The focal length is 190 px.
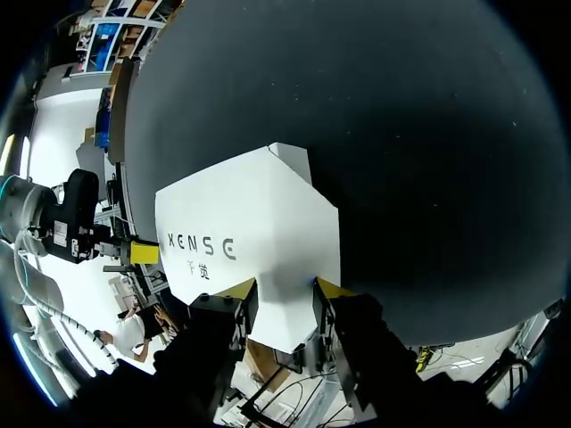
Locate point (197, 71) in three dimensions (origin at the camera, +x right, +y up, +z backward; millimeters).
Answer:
(-123, 195, -179)

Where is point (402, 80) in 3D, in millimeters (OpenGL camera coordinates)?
(73, 85, -79)

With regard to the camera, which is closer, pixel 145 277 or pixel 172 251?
pixel 172 251

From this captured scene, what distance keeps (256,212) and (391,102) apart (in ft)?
0.36

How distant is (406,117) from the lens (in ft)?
0.28

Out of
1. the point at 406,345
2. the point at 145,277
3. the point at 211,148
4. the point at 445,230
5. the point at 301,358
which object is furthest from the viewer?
the point at 145,277

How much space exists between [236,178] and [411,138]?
112mm

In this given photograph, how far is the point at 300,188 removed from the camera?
0.11 metres

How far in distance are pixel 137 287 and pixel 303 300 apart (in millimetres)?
1701

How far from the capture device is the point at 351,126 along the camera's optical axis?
10.6 centimetres

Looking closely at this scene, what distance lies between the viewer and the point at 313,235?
0.363 feet

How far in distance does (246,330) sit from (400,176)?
4.79 inches

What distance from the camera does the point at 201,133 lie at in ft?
0.62

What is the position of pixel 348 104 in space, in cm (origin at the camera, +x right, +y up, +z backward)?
(4.0, 7.2, -10.3)

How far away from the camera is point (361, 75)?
0.09 m

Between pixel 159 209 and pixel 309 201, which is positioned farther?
pixel 159 209

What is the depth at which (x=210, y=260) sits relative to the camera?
0.473 feet

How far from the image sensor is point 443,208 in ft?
0.28

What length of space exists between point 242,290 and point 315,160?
0.311 ft

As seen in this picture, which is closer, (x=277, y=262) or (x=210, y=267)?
(x=277, y=262)

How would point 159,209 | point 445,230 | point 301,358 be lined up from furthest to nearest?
point 301,358, point 159,209, point 445,230

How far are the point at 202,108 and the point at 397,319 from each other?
0.952 ft

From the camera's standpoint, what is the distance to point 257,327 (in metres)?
0.12
